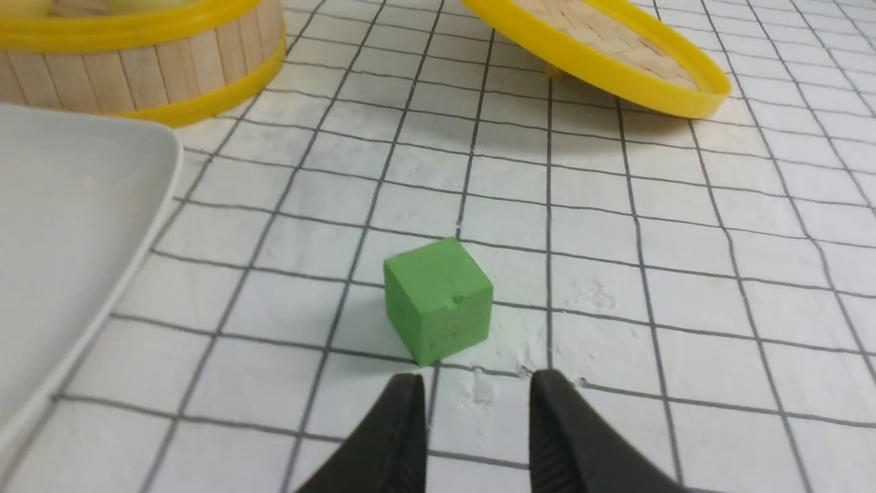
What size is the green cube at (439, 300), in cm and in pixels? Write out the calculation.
True span: about 4.7 cm
Endpoints: (417, 248), (461, 349)
Span in the image = sqrt((461 - 417)^2 + (349 - 248)^2) = 110 px
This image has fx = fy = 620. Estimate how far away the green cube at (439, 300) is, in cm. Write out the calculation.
Depth = focal length * true span / span in the image = 620 * 4.7 / 110 = 26.5 cm
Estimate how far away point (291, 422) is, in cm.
24.0
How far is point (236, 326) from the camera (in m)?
0.272
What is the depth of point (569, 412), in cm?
9.7
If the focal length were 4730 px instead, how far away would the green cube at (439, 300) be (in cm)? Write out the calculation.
Depth = focal length * true span / span in the image = 4730 * 4.7 / 110 = 202.1 cm
